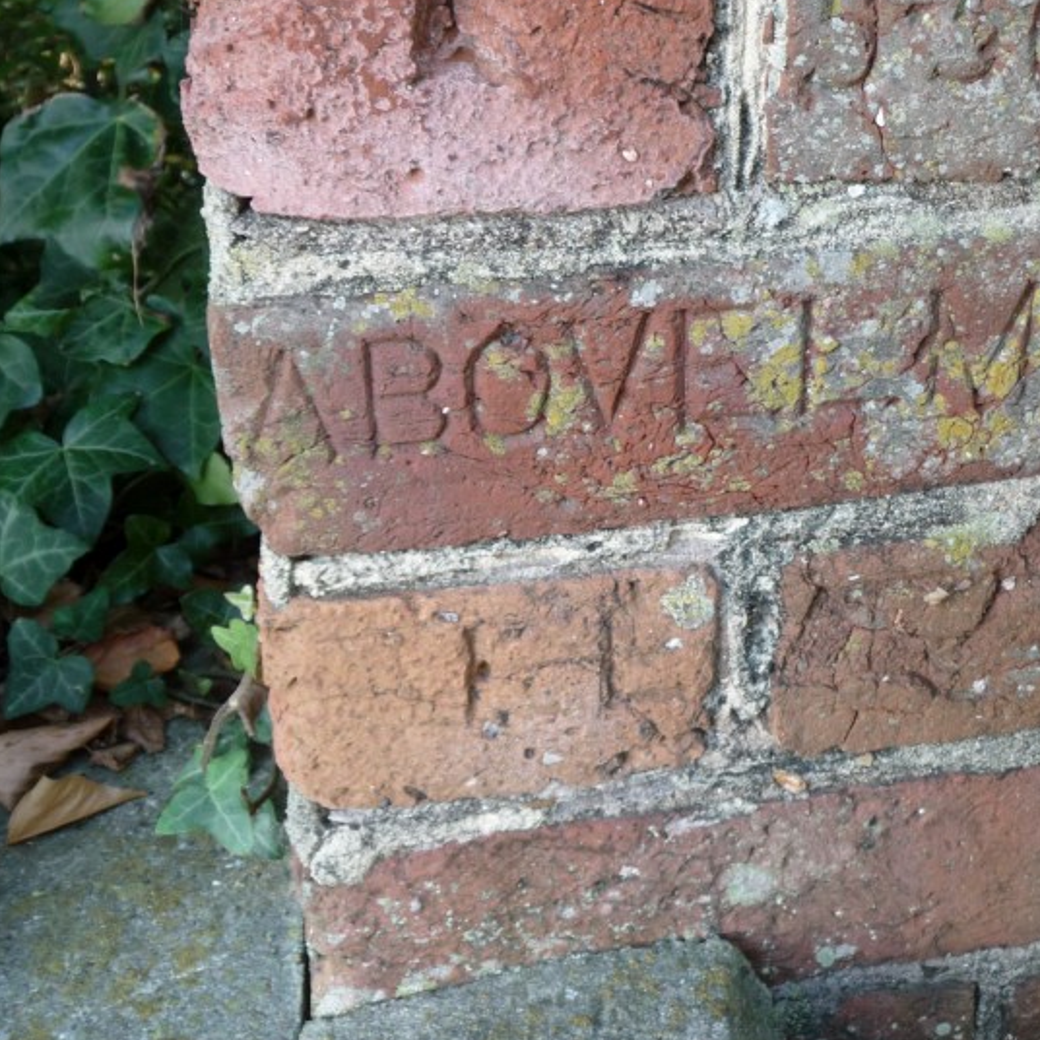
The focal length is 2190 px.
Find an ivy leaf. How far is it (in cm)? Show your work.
Location: (177, 402)
Edge pixels: (165, 340), (193, 474)
Span in the image = sqrt((193 - 165)**2 + (474 - 340)**2) = 137 px
True span ~ 4.0 cm
Depth = focal length * true span / span in the image = 2190 * 4.0 / 137 = 63.9 cm
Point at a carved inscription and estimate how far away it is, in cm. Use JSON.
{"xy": [701, 389], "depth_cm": 47.9}
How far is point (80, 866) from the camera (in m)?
0.568
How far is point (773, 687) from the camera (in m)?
0.515
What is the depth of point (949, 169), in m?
0.471
